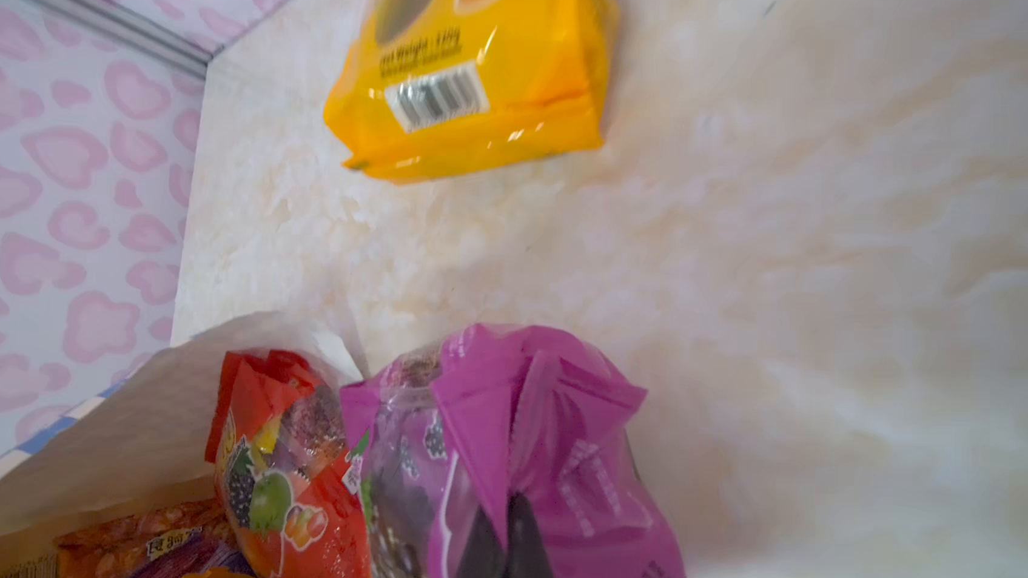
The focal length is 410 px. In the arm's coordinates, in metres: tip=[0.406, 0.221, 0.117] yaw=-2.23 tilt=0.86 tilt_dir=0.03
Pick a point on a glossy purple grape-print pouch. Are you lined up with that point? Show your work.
Glossy purple grape-print pouch: at (552, 415)
Spot straight below the gripper: (642, 443)
Error right in the image ≈ 0.010 m (measured parallel to the ground, though from here the point appears left of the landing spot)
Error up in the image ≈ 0.022 m
Image right, in the arm's axes = (cos(yaw), sin(yaw)) = (cos(-2.23), sin(-2.23)) = (-0.612, -0.790)
Image up, in the arm's axes = (-sin(yaw), cos(yaw)) = (0.790, -0.612)
Move = error right × image right + error up × image up = 0.010 × (-0.612, -0.790) + 0.022 × (0.790, -0.612) = (0.011, -0.021) m
Goal = tip + move = (0.406, 0.221) + (0.011, -0.021) = (0.417, 0.200) m
Length of the move = √(0.011² + (-0.021)²) = 0.024 m
Lined up (within 0.02 m)? 0.024 ≥ 0.02, so no
